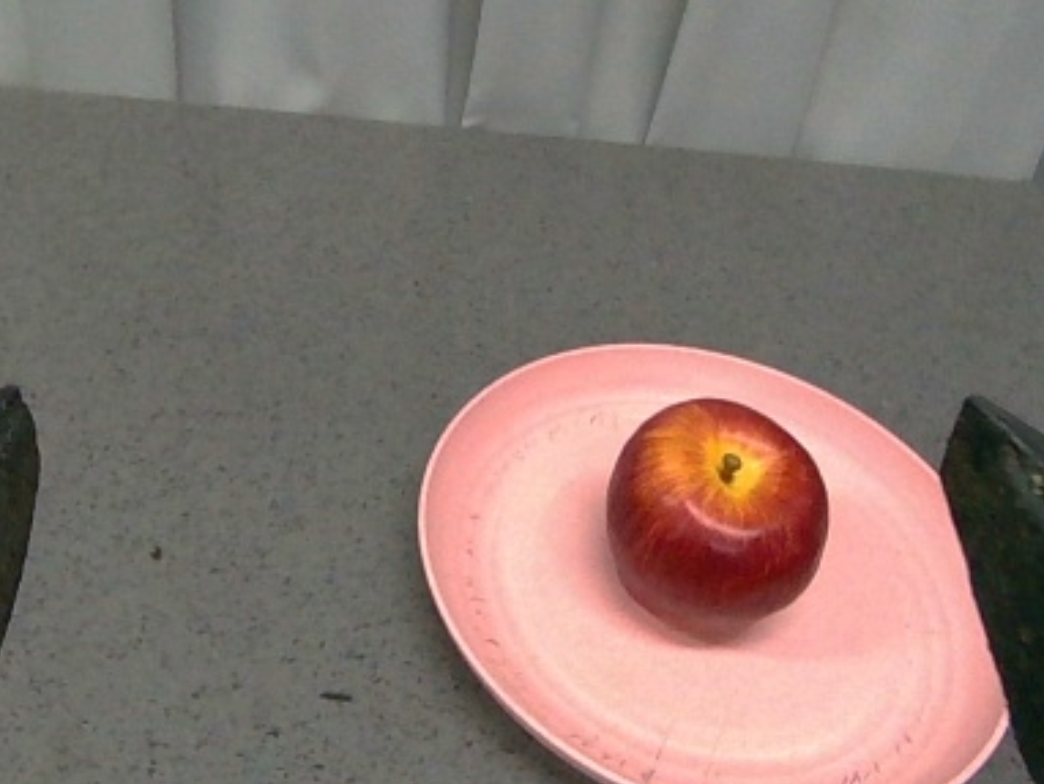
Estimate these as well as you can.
[request] If you cut the photo in half but wanted to keep the part of the plate at (854, 711), which half would you keep, right or left?
[reply] right
[request] Rotate the picture 90 degrees anticlockwise: which edge, top or bottom, is the apple now closer to?
[reply] top
[request] Pulling the apple toward the side edge of the photo it's farthest from: right or left?
[reply] left
